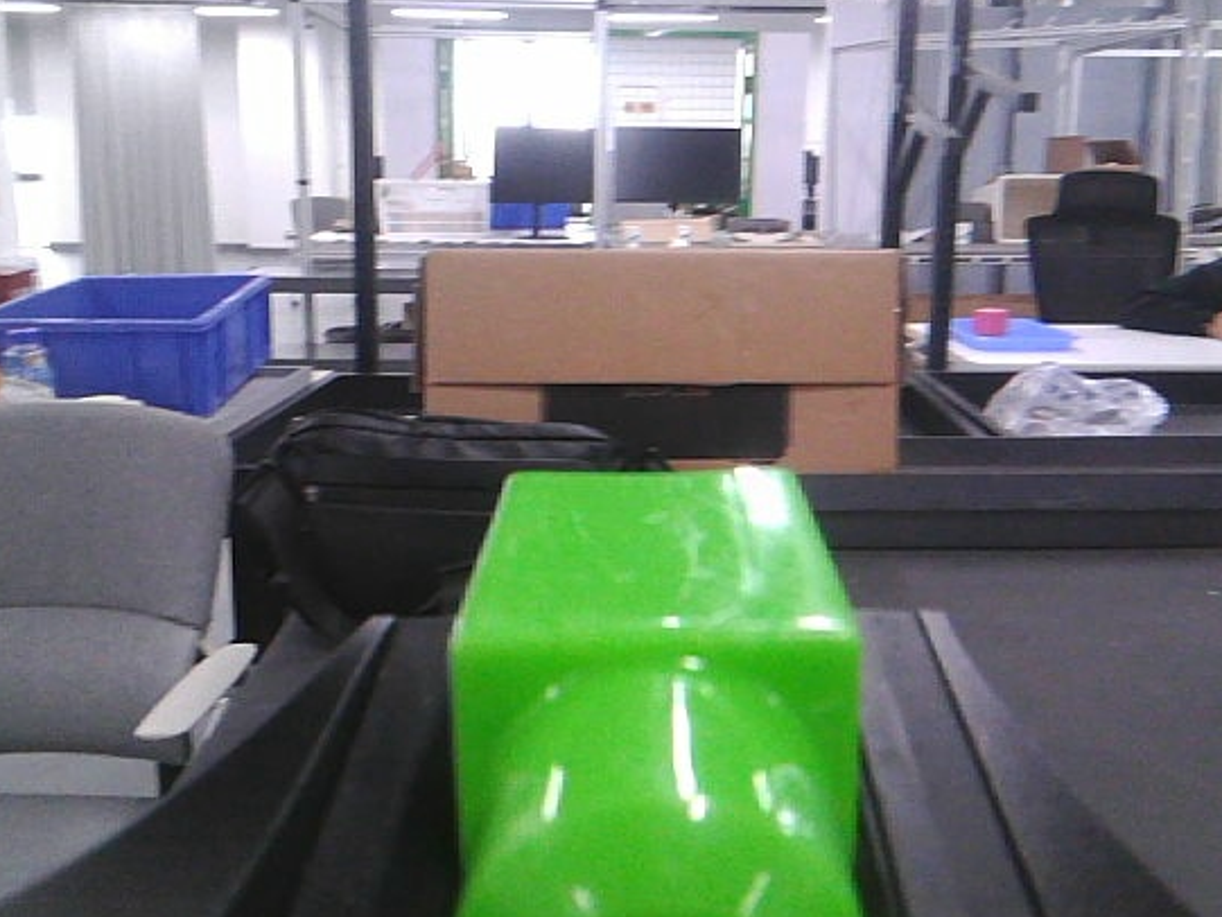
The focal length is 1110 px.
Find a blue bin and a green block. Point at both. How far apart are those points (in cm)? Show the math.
Blue bin: pixel (177, 339), depth: about 153.2 cm
Green block: pixel (658, 644), depth: about 8.1 cm
Difference in the image plane: about 62.3 cm
Depth difference = 153.2 - 8.1 = 145.1 cm
Total distance = sqrt(difference in the image plane^2 + depth difference^2) = sqrt(62.3^2 + 145.1^2) = 157.9 cm
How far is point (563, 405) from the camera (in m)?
1.035
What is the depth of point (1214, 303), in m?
2.491
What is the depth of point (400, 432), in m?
0.895
